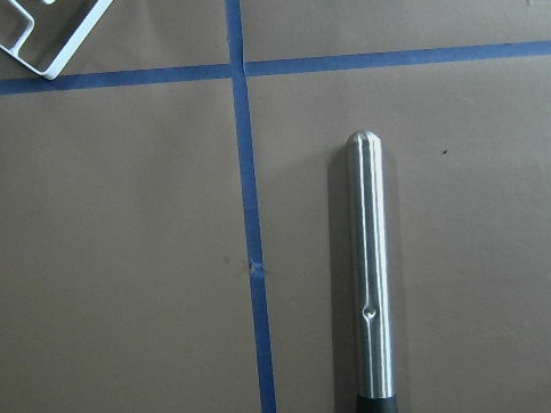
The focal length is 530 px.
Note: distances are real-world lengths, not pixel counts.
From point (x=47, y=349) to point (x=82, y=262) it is 6.1 cm.
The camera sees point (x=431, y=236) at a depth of 36.2 cm.
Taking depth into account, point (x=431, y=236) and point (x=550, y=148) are 10.4 cm apart.
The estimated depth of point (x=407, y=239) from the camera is 36.1 cm.
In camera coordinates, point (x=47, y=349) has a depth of 34.9 cm.
